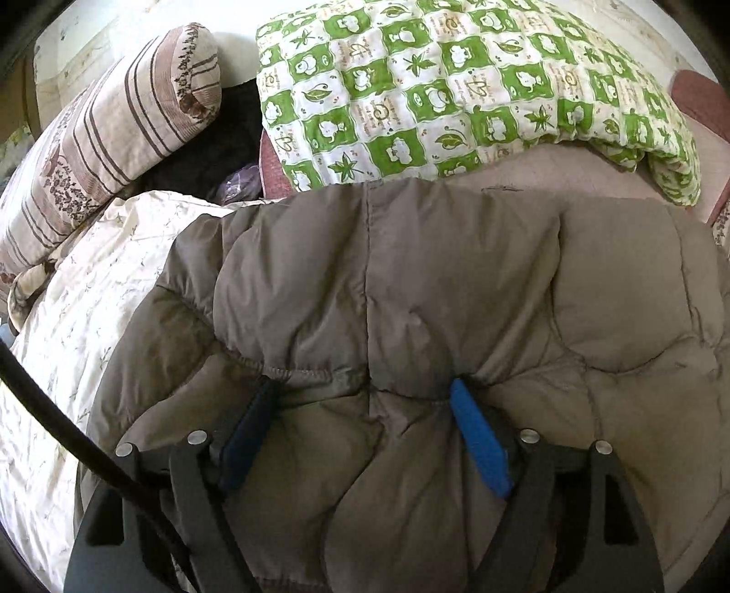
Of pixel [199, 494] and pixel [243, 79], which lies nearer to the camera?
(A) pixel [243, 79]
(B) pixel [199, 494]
(B) pixel [199, 494]
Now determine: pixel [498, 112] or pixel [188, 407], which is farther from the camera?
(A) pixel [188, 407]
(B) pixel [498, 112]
(B) pixel [498, 112]
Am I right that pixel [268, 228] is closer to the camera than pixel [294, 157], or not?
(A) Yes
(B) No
(A) Yes
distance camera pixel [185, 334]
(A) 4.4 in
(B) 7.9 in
(A) 4.4 in
